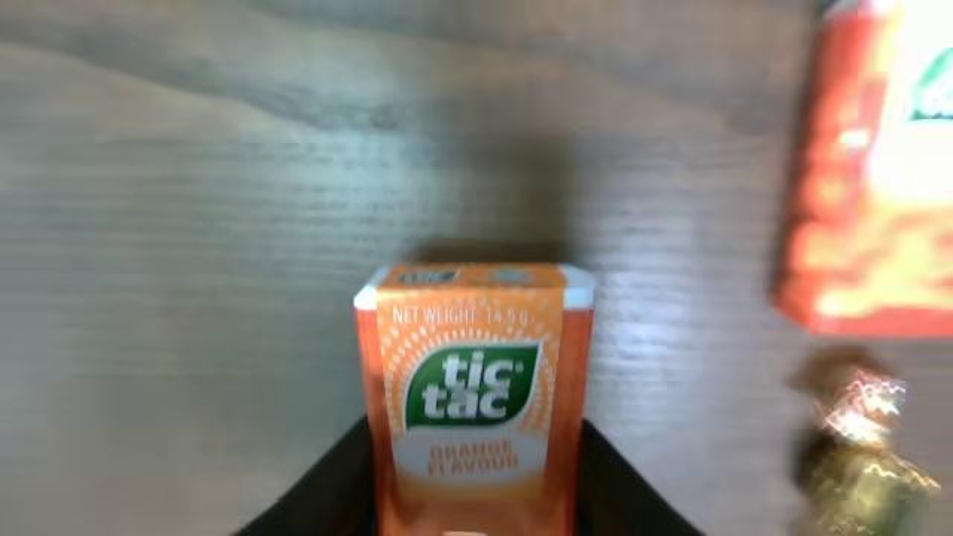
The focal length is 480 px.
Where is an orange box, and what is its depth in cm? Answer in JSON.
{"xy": [474, 329], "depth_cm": 7.4}
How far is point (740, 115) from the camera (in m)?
0.097
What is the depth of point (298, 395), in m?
0.116
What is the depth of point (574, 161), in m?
0.101
